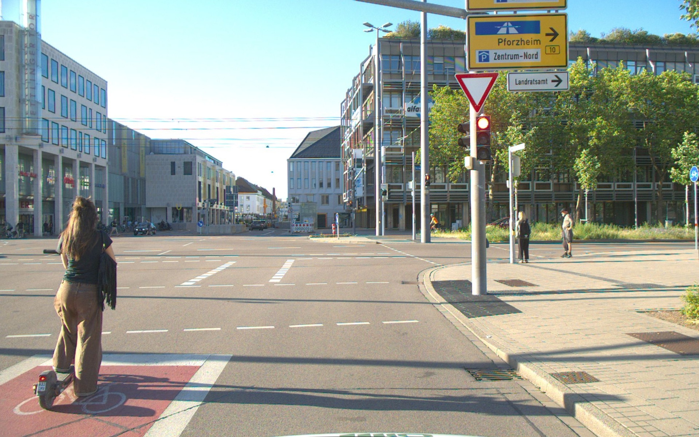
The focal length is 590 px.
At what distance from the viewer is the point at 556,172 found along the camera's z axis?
213 ft

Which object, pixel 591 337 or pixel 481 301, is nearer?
pixel 591 337

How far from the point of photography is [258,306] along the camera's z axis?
9.83m

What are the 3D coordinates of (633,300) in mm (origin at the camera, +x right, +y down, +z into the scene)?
(4610, 1347, 9733)

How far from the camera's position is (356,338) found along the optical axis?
7.50m

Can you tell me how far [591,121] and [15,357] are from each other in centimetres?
5658

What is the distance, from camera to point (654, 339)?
6.84 m

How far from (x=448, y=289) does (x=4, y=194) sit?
6617 cm

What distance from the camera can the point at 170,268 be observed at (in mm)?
17135

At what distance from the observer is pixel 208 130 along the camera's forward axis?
3634cm

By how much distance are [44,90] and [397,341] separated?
7113cm

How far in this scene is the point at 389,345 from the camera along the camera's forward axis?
7.01 metres

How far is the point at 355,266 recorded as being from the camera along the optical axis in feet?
58.2

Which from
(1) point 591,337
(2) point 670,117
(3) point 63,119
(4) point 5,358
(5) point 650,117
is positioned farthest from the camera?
(3) point 63,119

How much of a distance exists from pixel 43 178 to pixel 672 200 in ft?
243

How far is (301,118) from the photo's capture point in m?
34.0

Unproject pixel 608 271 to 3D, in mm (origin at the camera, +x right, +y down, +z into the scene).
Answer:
(6352, 1362, 14769)

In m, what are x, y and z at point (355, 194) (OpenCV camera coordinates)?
(0.03, -2.19, 66.95)

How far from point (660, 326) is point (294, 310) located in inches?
206

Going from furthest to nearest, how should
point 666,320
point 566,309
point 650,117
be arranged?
point 650,117
point 566,309
point 666,320

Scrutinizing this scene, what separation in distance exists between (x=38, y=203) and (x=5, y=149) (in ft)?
20.9

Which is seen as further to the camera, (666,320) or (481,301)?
(481,301)

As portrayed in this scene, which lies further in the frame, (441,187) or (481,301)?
(441,187)
